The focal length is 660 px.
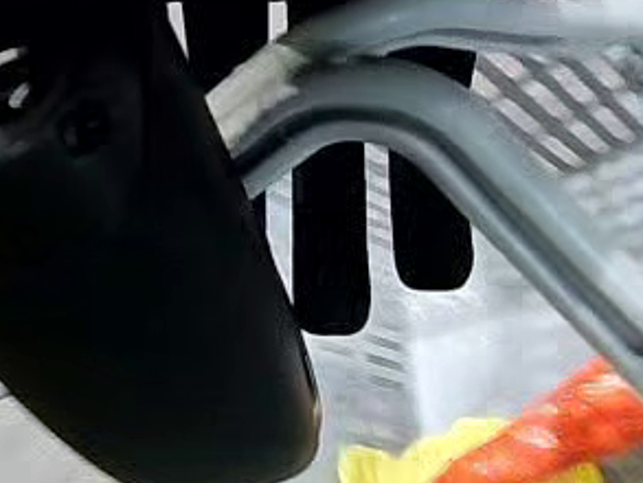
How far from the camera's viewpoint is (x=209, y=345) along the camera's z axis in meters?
0.066

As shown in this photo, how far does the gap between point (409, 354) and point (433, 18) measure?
1.249 feet

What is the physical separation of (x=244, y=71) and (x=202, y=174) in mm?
33

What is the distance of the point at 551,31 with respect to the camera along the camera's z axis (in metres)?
0.105

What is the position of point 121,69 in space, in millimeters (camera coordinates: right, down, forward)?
(-16, -14, 51)

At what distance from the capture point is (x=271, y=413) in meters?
0.076

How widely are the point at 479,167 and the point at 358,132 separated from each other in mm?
18

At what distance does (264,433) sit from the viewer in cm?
7.7

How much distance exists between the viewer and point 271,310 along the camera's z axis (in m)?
0.069

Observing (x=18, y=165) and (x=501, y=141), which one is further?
(x=501, y=141)

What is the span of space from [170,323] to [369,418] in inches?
14.18

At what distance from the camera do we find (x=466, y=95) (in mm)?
88

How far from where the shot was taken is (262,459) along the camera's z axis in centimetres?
8.0

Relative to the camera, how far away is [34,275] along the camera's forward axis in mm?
54

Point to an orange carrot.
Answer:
[540, 440]

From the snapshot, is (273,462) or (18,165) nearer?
(18,165)

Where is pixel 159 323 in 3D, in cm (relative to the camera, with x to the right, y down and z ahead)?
(-1.5, 0.8, 6.1)

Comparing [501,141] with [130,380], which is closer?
[130,380]
